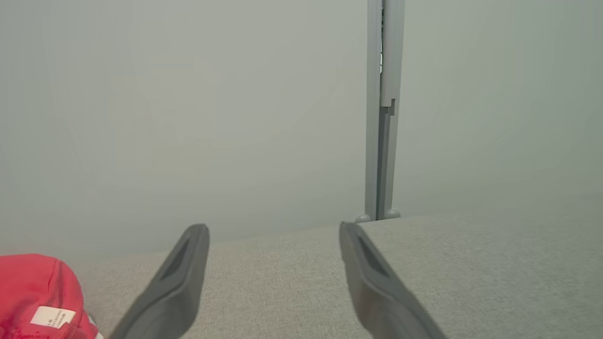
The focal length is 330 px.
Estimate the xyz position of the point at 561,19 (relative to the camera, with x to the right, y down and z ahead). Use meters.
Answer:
(0.536, -0.311, 0.724)

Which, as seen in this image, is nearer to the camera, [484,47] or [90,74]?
[90,74]

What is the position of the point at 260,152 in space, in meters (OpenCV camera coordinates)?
(-0.084, -0.033, 0.677)

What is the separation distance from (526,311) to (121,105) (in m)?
0.662

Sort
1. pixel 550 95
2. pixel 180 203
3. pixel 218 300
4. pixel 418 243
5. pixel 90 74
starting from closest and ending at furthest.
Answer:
1. pixel 218 300
2. pixel 418 243
3. pixel 90 74
4. pixel 180 203
5. pixel 550 95

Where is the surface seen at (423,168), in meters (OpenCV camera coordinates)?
(0.277, -0.001, 0.768)

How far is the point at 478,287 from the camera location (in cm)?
31.5

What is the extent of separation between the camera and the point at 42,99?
56.0 centimetres

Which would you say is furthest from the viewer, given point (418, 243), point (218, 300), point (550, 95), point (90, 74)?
point (550, 95)

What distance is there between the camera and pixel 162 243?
26.38 inches

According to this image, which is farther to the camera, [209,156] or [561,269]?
[209,156]

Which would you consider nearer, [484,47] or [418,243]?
[418,243]

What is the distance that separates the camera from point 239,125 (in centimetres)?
65.5

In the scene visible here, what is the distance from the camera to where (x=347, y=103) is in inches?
27.34

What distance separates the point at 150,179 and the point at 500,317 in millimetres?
605

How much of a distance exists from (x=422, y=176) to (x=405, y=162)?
0.188 feet

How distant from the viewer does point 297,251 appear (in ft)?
1.290

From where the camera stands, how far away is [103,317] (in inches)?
11.39

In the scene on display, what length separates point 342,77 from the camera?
68.1 centimetres

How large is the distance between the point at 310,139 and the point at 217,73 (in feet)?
0.726

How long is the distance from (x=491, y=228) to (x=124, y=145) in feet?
2.057

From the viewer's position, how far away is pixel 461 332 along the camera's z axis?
0.843 feet

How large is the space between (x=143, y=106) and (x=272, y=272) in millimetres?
432
